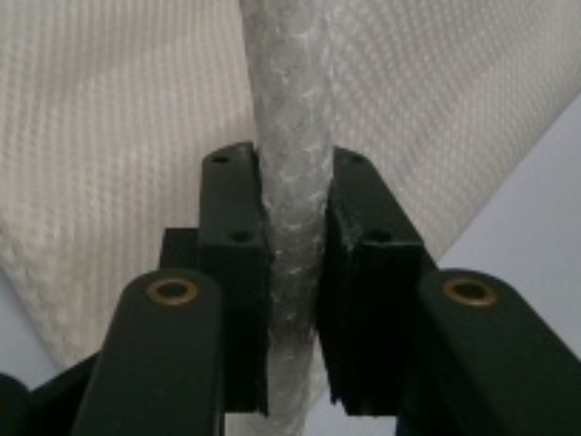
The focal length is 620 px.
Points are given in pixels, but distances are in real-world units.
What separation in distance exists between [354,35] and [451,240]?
0.091 m

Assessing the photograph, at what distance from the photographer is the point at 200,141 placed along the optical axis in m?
0.201

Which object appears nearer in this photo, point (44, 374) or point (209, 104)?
point (44, 374)

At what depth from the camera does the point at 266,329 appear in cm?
8.6

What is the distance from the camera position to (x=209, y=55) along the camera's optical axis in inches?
8.62

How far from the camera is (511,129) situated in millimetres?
236

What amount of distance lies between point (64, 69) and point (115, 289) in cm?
7.3

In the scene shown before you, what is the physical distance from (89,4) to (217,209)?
0.144m

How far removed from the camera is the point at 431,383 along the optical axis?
0.074 m

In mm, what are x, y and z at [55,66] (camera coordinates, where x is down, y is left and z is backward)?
(-48, 75, -187)

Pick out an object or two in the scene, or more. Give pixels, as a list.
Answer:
- bunched mesh (297, 132)

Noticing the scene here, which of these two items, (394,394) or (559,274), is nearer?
(394,394)

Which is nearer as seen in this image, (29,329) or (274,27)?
(274,27)

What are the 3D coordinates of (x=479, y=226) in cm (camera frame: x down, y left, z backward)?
(0.3, -7.6, -26.1)

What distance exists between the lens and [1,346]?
6.10 inches

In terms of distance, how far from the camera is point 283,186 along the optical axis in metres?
0.091

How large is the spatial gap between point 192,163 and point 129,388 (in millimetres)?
144

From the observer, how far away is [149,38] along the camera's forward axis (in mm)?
209
